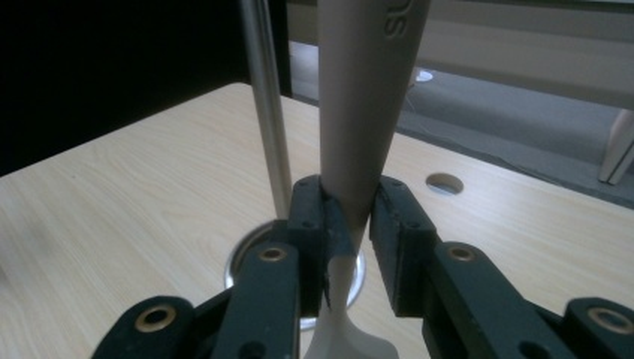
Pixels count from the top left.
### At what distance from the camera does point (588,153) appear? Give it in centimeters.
150.7 cm.

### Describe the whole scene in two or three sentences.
A black gripper with two jaws is clasping a light grey utensil over a pale wood-grain table. Behind it are a slim metal rod and a round object with a shiny metal rim, and the tabletop has a round hole on the right. Beyond the table there is a dark area at the upper left and a grey floor at the upper right.

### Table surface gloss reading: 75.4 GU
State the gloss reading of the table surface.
75.4 GU

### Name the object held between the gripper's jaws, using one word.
Utensil

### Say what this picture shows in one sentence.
A black robotic gripper holds a light grey utensil upright above a light wooden table, with a metal rod and a round metal-rimmed object behind it.

